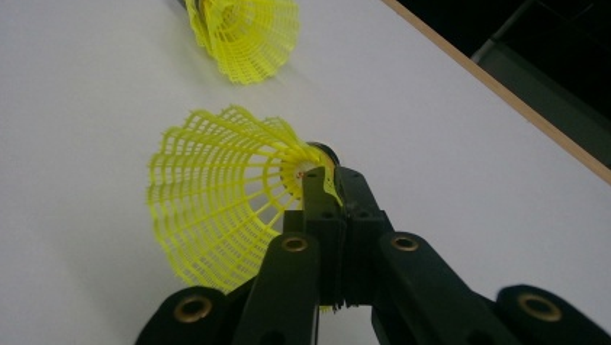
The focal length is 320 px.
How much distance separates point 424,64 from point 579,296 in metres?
0.243

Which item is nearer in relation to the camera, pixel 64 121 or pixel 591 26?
pixel 64 121

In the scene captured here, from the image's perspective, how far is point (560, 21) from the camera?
132.3 centimetres

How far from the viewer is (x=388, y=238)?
0.241ft

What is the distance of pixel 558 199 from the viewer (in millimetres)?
279

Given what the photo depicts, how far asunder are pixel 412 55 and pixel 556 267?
0.235 m

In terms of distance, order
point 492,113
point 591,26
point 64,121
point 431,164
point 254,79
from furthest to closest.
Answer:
point 591,26, point 492,113, point 431,164, point 254,79, point 64,121

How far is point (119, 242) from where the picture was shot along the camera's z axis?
133mm

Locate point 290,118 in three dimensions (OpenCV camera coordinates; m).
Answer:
(-0.010, -0.037, 0.215)

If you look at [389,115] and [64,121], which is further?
[389,115]

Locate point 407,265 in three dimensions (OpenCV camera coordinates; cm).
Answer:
(2.1, 1.9, 6.4)

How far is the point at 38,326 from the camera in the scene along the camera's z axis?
10.9 centimetres

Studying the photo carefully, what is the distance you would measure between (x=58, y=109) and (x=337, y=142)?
15.9 cm

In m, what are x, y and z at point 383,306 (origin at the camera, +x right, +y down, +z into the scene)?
(0.018, 0.031, 0.073)

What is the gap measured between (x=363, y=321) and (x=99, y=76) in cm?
19.6

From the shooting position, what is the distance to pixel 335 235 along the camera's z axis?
0.258ft

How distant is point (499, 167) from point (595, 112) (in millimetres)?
1536

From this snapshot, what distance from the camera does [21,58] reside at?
166 mm

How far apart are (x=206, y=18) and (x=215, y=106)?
2.29 inches

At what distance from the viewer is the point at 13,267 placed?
116 mm

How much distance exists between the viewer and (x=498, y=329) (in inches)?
1.90

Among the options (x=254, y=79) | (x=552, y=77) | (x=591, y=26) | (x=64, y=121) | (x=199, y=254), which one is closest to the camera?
(x=199, y=254)
